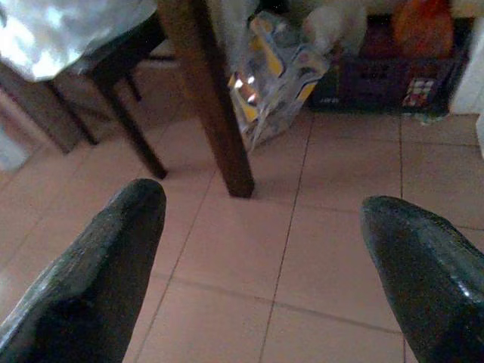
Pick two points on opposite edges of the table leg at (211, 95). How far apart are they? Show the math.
Physical size ~ 8.6 cm
Endpoints: (191, 103), (228, 90)
Size in pixels = sqrt((228 - 191)**2 + (103 - 90)**2) = 39 px
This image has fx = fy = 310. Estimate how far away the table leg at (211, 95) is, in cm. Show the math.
Depth = focal length * physical size / size in pixels = 310 * 8.6 / 39 = 68.4 cm
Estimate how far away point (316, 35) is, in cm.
91.0
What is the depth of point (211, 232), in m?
0.870
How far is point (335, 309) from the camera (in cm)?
70.5
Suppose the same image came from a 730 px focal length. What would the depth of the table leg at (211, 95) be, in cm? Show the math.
Depth = focal length * physical size / size in pixels = 730 * 8.6 / 39 = 161.0 cm
